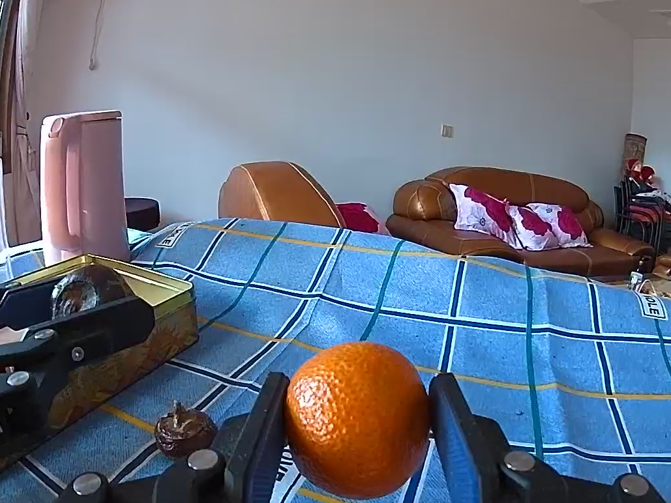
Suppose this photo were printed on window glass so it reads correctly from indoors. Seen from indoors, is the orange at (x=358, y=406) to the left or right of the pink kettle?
Right.

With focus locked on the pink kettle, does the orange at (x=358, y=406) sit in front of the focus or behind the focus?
In front of the focus.

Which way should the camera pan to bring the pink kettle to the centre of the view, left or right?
Left.

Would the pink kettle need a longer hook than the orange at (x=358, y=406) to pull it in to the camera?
Yes.

